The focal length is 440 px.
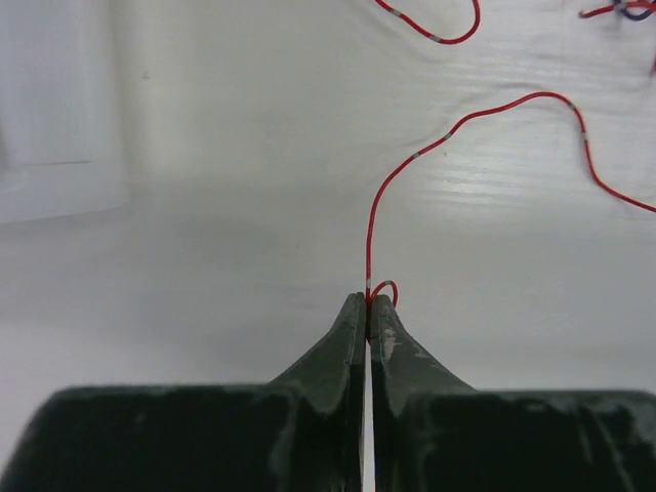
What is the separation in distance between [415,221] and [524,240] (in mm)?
43

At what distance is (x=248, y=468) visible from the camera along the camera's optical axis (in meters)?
0.030

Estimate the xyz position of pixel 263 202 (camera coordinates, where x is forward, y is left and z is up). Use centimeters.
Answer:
(17.4, 2.4, 1.7)

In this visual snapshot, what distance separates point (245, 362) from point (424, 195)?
0.106 meters

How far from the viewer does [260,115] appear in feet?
0.539

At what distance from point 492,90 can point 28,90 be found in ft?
0.465

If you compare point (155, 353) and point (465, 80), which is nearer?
point (465, 80)

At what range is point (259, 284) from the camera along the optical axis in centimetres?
18.5

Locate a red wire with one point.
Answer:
(510, 105)

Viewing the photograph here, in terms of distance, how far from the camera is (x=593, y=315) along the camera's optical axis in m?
0.169

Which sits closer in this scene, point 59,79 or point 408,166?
point 59,79

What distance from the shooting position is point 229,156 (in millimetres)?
171

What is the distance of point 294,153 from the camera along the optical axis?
167 millimetres

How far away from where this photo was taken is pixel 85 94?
0.455 feet

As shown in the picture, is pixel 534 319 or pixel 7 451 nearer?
pixel 534 319

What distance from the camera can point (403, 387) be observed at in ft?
0.241

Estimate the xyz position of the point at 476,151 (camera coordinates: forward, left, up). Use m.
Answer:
(0.157, -0.054, 0.035)

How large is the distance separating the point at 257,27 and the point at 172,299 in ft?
0.369
